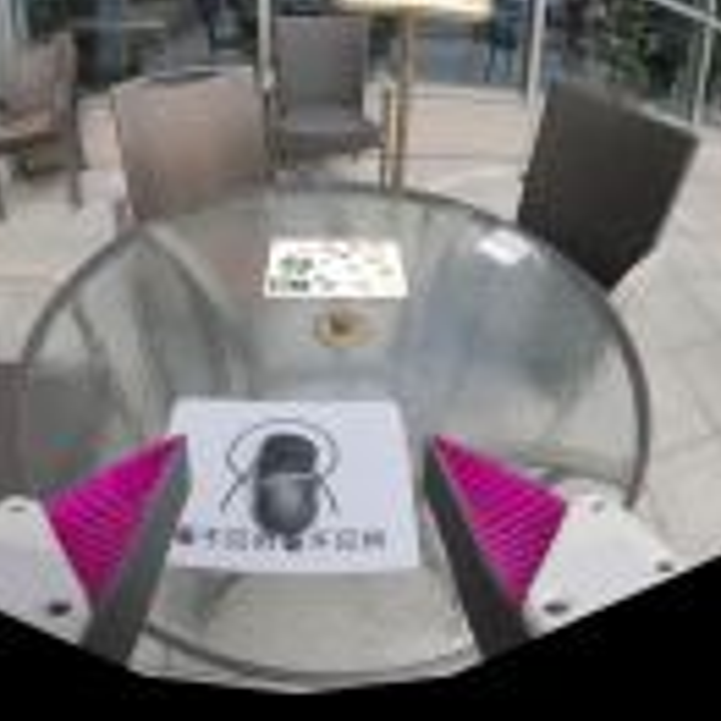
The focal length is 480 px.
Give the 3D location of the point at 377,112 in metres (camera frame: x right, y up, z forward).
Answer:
(0.135, 1.532, 2.735)

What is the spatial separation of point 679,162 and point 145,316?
1337 millimetres

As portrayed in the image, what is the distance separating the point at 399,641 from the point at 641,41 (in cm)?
396.2

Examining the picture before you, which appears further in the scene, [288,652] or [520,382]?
[520,382]

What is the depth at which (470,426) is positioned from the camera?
0.564 m

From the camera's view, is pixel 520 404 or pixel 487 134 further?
pixel 487 134

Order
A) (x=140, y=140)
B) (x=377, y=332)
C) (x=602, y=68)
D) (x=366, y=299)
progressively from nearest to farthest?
(x=377, y=332)
(x=366, y=299)
(x=140, y=140)
(x=602, y=68)

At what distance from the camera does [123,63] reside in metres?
2.435

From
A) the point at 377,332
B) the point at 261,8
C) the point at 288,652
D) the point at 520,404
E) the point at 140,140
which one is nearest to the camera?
the point at 288,652

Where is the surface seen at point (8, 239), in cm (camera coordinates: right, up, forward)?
(-192.7, 57.6, 206.9)

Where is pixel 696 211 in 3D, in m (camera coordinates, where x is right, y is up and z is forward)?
(2.527, 0.895, 2.765)

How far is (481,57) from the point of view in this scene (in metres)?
2.727

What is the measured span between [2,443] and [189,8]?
9.101ft

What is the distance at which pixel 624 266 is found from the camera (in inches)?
49.22

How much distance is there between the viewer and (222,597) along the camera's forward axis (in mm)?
402

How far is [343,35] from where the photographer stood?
219.1 cm

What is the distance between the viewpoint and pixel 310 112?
7.760 feet

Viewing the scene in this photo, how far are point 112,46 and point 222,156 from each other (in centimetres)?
196.6

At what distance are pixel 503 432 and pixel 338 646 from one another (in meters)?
0.309

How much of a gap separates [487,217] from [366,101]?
2.214 metres

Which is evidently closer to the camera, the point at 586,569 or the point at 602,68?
the point at 586,569

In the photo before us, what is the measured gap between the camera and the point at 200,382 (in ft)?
1.917

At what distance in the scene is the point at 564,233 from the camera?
1365 mm
